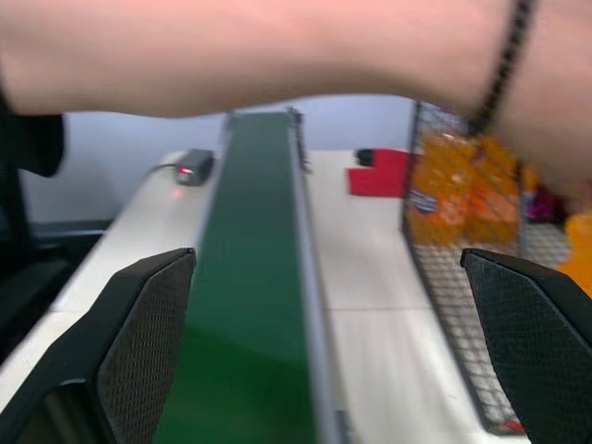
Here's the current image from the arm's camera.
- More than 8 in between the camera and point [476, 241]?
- yes
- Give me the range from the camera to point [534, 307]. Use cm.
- Somewhere near 7.3 cm.
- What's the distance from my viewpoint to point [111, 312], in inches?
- 2.6 in.
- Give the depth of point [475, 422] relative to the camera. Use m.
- The camera is 0.271 m from point [475, 422].
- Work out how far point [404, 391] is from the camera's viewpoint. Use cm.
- Estimated at 29.2 cm.
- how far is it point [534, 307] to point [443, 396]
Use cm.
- Approximately 25.2 cm.
